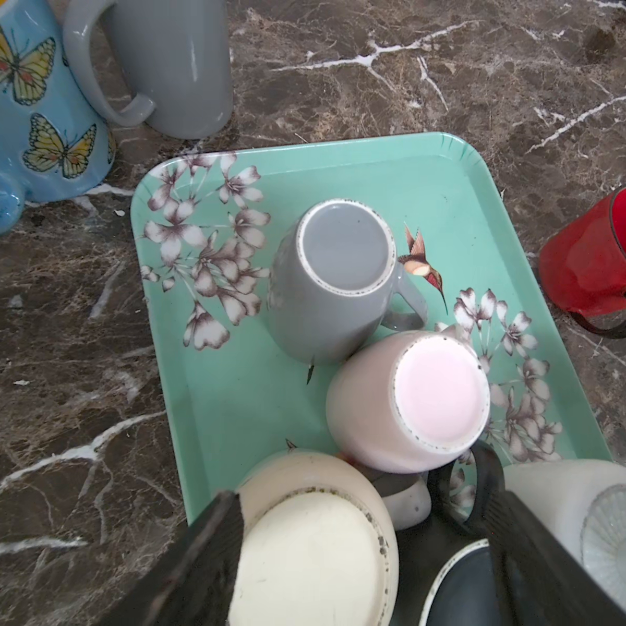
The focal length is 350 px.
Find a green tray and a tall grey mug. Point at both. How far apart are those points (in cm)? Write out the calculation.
Green tray: pixel (242, 402), depth ≈ 23.9 cm
Tall grey mug: pixel (166, 37), depth ≈ 21.2 cm
Difference in the image plane ≈ 21.7 cm
Depth difference = 23.9 - 21.2 = 2.7 cm
Straight-line distance = sqrt(difference in the image plane^2 + depth difference^2) = sqrt(21.7^2 + 2.7^2) = 21.9 cm
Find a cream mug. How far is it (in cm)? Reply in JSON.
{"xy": [409, 400], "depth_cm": 16.3}
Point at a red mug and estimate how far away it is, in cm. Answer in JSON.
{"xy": [622, 255], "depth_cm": 26.0}
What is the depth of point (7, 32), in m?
0.160
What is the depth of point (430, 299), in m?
0.300
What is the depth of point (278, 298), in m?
0.204
